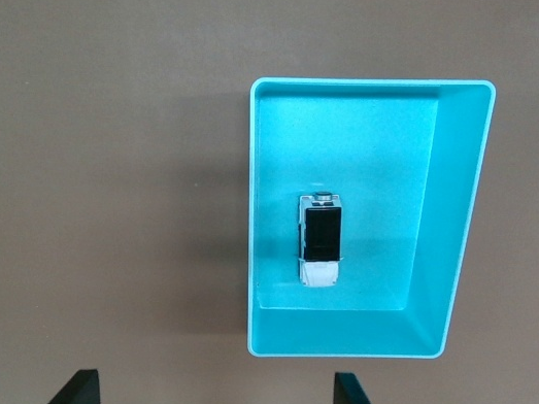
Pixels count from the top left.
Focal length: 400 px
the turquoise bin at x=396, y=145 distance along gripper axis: 35 centimetres.
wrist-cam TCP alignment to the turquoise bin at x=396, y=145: 20 centimetres to the right and 14 centimetres up.
